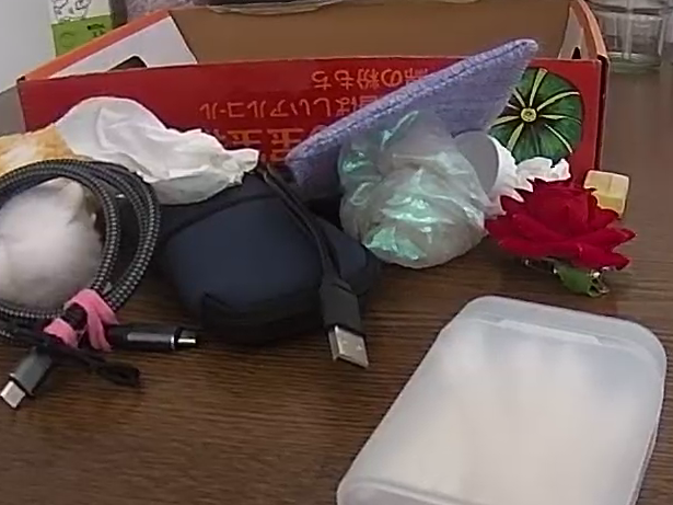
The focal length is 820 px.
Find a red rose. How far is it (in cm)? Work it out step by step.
Location: (566, 228)
Edges: (500, 213), (635, 236)
Size in pixels = √((635 - 500)² + (236 - 213)²) = 137 px
Real size ≈ 5.5 cm
Depth = focal length · real size / size in pixels = 820 · 5.5 / 137 = 32.9 cm
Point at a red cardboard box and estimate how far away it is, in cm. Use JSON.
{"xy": [232, 96], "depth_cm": 40.6}
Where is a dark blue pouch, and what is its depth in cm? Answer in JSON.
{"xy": [243, 266], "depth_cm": 29.6}
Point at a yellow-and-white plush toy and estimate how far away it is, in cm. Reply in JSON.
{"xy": [35, 239], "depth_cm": 30.6}
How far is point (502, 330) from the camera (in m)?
0.231
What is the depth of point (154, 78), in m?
0.403
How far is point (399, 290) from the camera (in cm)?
33.0
